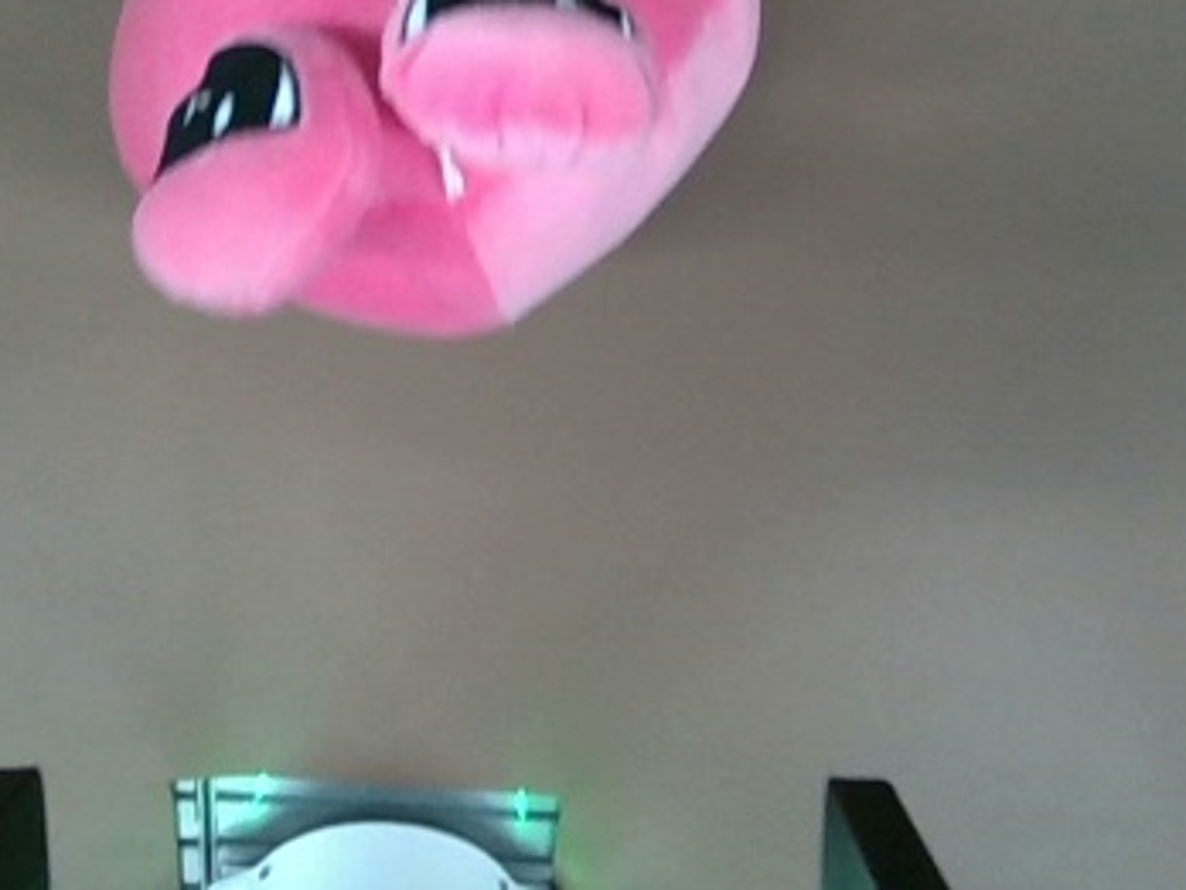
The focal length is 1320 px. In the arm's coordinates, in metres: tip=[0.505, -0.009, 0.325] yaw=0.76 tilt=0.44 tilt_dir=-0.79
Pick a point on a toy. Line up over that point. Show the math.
Toy: pixel (441, 32)
Going straight down, the gripper lands at: (471, 208)
Gap right in the picture ≈ -0.003 m
Gap up in the picture ≈ 0.050 m
Picture right, in the arm's axes = (cos(yaw), sin(yaw)) = (cos(0.76), sin(0.76)) = (0.725, 0.689)
Picture up, in the arm's axes = (-sin(yaw), cos(yaw)) = (-0.689, 0.725)
Move = gap right × picture right + gap up × picture up = -0.003 × (0.725, 0.689) + 0.050 × (-0.689, 0.725) = (-0.037, 0.034) m
New position = tip + move = (0.505, -0.009) + (-0.037, 0.034) = (0.468, 0.025) m
Length of the move = √((-0.037)² + 0.034²) = 0.050 m
Lined up already (within 0.02 m)? 0.050 ≥ 0.02, so no
